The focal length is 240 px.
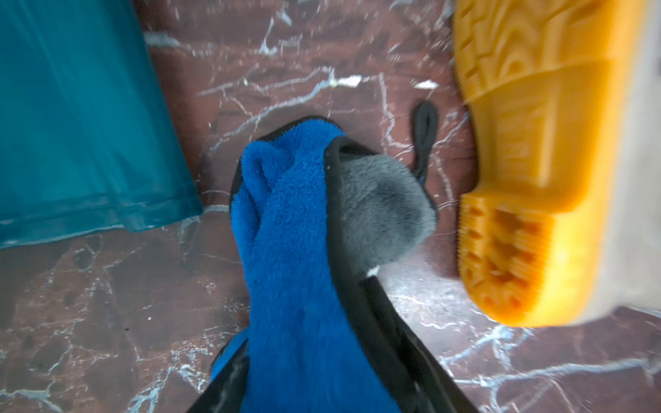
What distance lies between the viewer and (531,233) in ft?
0.369

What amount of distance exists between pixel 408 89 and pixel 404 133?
0.028 metres

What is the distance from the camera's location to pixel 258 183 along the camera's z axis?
13.7 centimetres

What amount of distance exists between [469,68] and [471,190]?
7.4cm

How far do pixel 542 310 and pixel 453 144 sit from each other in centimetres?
10.2

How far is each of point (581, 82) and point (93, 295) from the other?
28.2 cm

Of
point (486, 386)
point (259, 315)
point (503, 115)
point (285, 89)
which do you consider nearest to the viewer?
point (259, 315)

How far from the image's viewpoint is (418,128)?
16.1 centimetres

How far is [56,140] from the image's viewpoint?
14.3 cm

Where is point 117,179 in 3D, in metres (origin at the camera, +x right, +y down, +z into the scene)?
(-0.109, -0.013, 0.122)

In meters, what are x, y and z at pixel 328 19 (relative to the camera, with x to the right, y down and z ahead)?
(-0.002, -0.113, 0.154)

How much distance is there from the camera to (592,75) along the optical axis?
3.72 inches

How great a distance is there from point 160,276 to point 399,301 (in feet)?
0.533

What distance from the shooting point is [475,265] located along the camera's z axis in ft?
0.489

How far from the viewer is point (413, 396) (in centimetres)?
6.7

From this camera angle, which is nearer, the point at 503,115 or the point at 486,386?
the point at 503,115

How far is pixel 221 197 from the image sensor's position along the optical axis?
15.7cm

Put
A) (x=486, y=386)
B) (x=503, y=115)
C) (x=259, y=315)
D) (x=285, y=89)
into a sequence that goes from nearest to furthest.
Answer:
1. (x=259, y=315)
2. (x=503, y=115)
3. (x=285, y=89)
4. (x=486, y=386)

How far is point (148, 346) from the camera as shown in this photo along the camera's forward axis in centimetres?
15.9

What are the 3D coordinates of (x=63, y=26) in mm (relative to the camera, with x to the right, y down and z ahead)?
(-126, -80, 113)

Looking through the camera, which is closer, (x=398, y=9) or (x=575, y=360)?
(x=398, y=9)

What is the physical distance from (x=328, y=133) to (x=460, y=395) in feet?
0.372

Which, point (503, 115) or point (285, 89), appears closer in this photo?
point (503, 115)
